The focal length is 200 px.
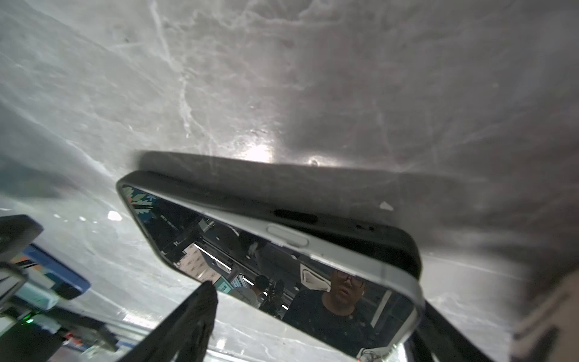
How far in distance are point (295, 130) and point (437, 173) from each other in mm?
56

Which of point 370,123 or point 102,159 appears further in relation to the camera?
point 102,159

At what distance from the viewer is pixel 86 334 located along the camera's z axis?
275 millimetres

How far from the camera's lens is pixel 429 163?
0.076 m

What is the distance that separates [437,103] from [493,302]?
4.20 inches

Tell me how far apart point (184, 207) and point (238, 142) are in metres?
0.037

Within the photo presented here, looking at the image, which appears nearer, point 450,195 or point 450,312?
point 450,195

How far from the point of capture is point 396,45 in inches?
2.37

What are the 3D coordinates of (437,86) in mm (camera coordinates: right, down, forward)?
(42, -26, 63)

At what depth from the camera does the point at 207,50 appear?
72 millimetres

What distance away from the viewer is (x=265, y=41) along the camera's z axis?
0.067 metres

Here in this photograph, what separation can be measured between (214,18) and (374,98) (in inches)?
2.30

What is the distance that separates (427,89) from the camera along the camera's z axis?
64 mm

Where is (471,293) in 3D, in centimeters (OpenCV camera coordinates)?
(8.7, 5.7, 10.4)

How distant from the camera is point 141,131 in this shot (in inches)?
3.81

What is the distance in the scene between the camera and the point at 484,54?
5.7 centimetres

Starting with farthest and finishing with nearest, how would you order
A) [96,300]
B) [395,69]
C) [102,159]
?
[96,300] → [102,159] → [395,69]
